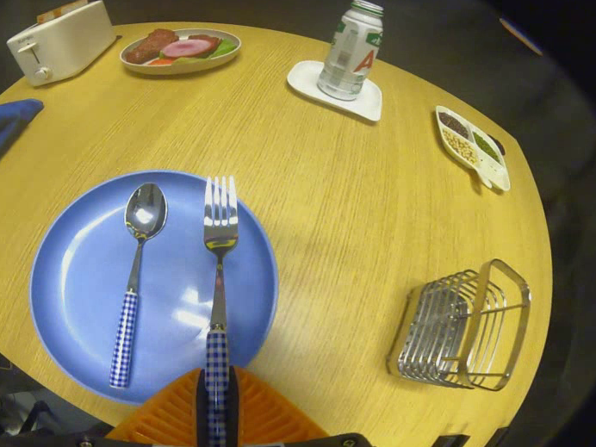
Question: What is the depth value of the wooden table @ (350,199)?
(A) 565 millimetres
(B) 285 millimetres
(C) 73 millimetres
(D) 144 millimetres
Answer: (B)

Question: the depth at the point at (396,345)?
(A) 141 millimetres
(B) 215 millimetres
(C) 328 millimetres
Answer: (B)

Question: distance from camera to the point at (318,299)?
(A) 229 millimetres
(B) 113 millimetres
(C) 936 millimetres
(D) 463 millimetres
Answer: (A)

Question: Is the camera more than 140 millimetres away from the point at (253,145)?
(A) Yes
(B) No
Answer: (A)

Question: Which object, the point at (377,378) or the point at (40,277), has more distance to the camera?
(A) the point at (377,378)
(B) the point at (40,277)
Answer: (A)

Question: how far away is the point at (350,352) from the camera in this shot
(A) 357 millimetres
(B) 213 millimetres
(C) 127 millimetres
(D) 76 millimetres
Answer: (B)

Question: Estimate the distance that separates the point at (377,378) and the wooden table @ (350,199).
(A) 65 millimetres
(B) 135 millimetres
(C) 94 millimetres
(D) 194 millimetres
Answer: (D)

Question: Measure the straight-line distance from the point at (40,277) to the point at (396,345).
(A) 650 millimetres
(B) 1354 millimetres
(C) 312 millimetres
(D) 2821 millimetres
Answer: (C)

